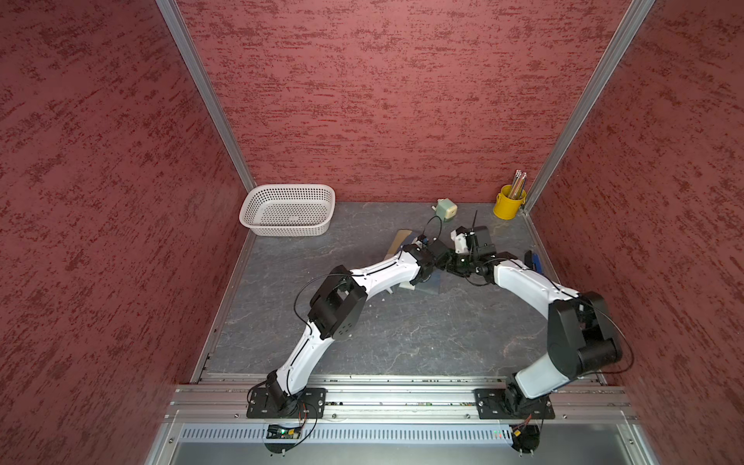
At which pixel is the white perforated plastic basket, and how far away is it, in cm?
(302, 208), 121.1 cm
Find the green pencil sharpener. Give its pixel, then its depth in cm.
(445, 209), 112.6 cm
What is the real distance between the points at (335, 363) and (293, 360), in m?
0.237
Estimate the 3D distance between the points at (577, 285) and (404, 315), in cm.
60.2
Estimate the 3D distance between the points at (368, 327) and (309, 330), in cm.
33.2
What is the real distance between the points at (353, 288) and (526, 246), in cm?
82.6
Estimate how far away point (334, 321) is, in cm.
55.3
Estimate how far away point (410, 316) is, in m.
0.915
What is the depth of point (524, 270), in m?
0.602
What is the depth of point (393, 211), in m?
1.213
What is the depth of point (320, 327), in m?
0.590
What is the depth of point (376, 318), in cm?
90.9
